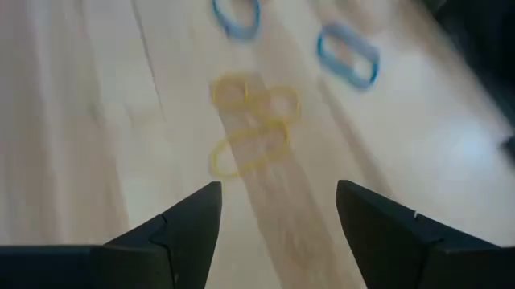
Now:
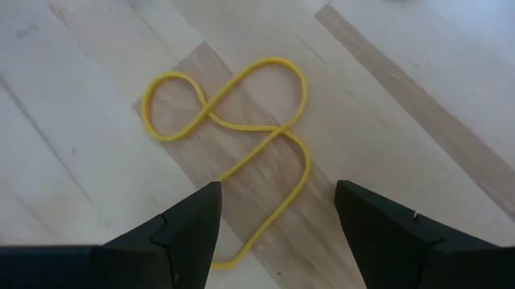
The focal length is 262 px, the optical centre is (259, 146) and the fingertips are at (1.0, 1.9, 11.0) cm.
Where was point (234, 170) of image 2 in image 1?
[250, 135]
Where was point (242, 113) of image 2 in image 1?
[263, 111]
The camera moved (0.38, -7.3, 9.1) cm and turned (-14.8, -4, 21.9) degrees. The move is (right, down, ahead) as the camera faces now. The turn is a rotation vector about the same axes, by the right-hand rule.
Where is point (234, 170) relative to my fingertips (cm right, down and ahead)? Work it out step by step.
Same point in image 1: (250, 135)
Lens distortion: small
With the camera's turn undone = (250, 135) rotated by (14.8, 4, -21.9) degrees = (251, 67)
Disparity in y = 67 − 170 = -103 px
Pixels from centre = 67 − 146 = -79 px
Depth = (focal length × move down − pixels from centre × move ahead) ÷ disparity = (262 × (-7.3) − (-79) × 9.1) ÷ (-103) = (-1912.6 − (-718.9)) ÷ (-103) = -1193.7 ÷ (-103) = 11.6 cm
Right of the camera = (x − centre x) × depth ÷ focal length = (234 − 259) × 11.6 ÷ 262 = -1.1 cm
Down from the camera = (y − centre y) × depth ÷ focal length = (170 − 146) × 11.6 ÷ 262 = 1.1 cm
From the fingertips = (right, down, depth) − fingertips = (-1.1, 1.1, 11.6) − (1.0, 1.9, 11.0) = (-2.1, -0.8, 0.6) cm
Would closing now pinch that exact spot? maybe
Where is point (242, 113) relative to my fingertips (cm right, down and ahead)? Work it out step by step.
Same point in image 1: (263, 111)
Lens distortion: small
With the camera's turn undone = (263, 111) rotated by (14.8, 4, -21.9) degrees = (254, 37)
Disparity in y = 37 − 113 = -76 px
Pixels from centre = 37 − 146 = -109 px
Depth = (focal length × move down − pixels from centre × move ahead) ÷ disparity = (262 × (-7.3) − (-109) × 9.1) ÷ (-76) = (-1912.6 − (-991.9)) ÷ (-76) = -920.7 ÷ (-76) = 12.1 cm
Right of the camera = (x − centre x) × depth ÷ focal length = (242 − 259) × 12.1 ÷ 262 = -0.8 cm
Down from the camera = (y − centre y) × depth ÷ focal length = (113 − 146) × 12.1 ÷ 262 = -1.5 cm
From the fingertips = (right, down, depth) − fingertips = (-0.8, -1.5, 12.1) − (1.0, 1.9, 11.0) = (-1.8, -3.4, 1.1) cm
Would closing now pinch that exact spot? no
